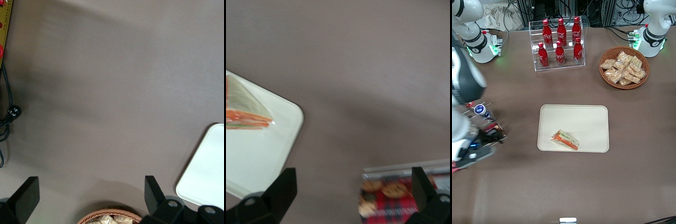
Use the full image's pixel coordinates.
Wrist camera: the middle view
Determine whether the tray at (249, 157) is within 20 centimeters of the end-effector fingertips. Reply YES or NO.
NO
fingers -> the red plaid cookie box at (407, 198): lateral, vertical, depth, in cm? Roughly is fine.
right: 8, down: 14, forward: 18
